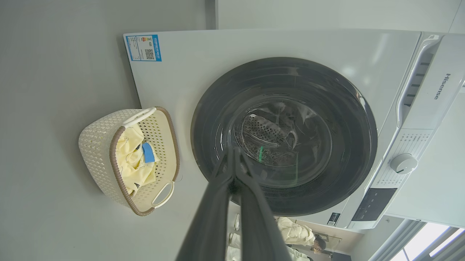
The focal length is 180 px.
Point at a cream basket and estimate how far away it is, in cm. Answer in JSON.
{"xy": [100, 134], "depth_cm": 38.6}
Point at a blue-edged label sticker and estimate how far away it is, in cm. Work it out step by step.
Location: (142, 44)
Edges: (143, 35), (144, 60)
Size in the image = sqrt((144 - 143)**2 + (60 - 35)**2) = 25 px
Actual size ~ 6.4 cm
Distance = focal length * actual size / size in the image = 180 * 6.4 / 25 = 46.1 cm
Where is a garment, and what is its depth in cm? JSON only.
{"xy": [136, 169], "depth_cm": 52.9}
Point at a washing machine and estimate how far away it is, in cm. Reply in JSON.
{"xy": [328, 99], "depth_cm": 39.7}
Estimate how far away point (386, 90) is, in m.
0.37
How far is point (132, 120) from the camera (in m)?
0.39
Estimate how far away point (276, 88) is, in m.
0.42
